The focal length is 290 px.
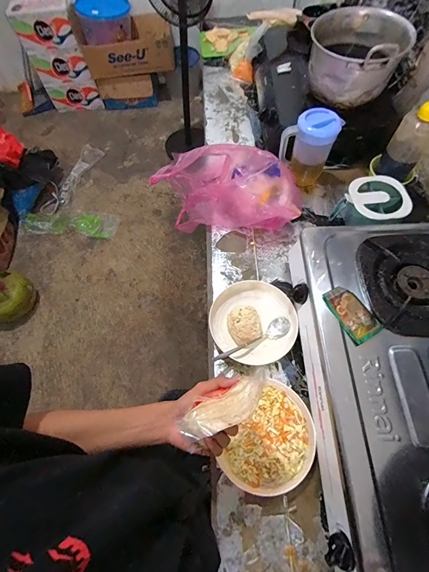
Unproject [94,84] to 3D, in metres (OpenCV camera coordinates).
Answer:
(-0.795, -1.333, 1.879)

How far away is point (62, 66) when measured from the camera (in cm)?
174.7

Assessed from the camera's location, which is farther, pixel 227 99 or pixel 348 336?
pixel 227 99

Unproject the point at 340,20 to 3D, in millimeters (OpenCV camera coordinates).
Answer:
(316, -669, 722)

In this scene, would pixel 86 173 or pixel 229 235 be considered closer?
pixel 229 235

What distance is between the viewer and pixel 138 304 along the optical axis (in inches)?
59.77

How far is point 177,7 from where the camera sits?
4.250ft

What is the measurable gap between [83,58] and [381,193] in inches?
76.86

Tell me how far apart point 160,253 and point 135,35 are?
134.9 centimetres

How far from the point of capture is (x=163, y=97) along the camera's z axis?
2033mm

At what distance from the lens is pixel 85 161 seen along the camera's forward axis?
5.998 ft

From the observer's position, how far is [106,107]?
1.99m

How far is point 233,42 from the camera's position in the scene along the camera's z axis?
1.09 m

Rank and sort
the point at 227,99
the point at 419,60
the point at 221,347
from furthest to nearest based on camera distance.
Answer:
the point at 227,99, the point at 419,60, the point at 221,347

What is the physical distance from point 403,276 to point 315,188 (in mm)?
364

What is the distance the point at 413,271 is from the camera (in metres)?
0.60

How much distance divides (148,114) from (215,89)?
1179 mm

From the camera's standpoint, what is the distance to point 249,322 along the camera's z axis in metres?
0.63

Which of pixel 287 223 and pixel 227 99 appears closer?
pixel 287 223

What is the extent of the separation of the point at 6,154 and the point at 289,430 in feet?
6.14

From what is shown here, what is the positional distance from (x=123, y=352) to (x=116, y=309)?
0.743 feet

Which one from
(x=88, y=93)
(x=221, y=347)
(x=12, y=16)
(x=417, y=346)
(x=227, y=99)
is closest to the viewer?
(x=417, y=346)

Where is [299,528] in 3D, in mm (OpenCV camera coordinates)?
(147, 418, 524)
